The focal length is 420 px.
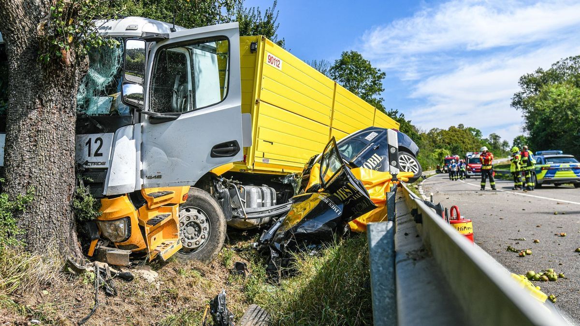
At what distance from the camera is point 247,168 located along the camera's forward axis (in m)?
6.16

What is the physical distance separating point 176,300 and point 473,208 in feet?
24.5

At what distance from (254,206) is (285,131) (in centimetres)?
150

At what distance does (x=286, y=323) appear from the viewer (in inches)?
124

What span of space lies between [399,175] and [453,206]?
276 centimetres

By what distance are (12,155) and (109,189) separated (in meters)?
0.88

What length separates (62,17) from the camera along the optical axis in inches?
149

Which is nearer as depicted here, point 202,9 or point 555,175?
point 202,9

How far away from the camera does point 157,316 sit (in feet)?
12.4

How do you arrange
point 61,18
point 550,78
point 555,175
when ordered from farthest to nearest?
point 550,78 → point 555,175 → point 61,18

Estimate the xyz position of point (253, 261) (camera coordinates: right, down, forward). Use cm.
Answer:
(-44, 118, 506)

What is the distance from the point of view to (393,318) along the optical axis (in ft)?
5.22

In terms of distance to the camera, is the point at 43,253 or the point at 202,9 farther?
the point at 202,9

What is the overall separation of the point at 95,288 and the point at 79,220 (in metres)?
0.86

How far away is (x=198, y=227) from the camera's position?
16.6 ft

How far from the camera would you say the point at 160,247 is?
439 cm

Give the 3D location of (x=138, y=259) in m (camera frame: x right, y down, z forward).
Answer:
(-1.59, 1.01, 4.43)

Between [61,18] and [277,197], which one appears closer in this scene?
[61,18]

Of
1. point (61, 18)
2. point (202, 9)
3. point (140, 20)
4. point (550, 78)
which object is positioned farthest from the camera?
point (550, 78)

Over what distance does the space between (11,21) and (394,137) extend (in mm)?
5171

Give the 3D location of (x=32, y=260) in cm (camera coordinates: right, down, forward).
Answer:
(-219, 83, 359)

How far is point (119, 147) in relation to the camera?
4.24 metres

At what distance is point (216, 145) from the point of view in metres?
4.93
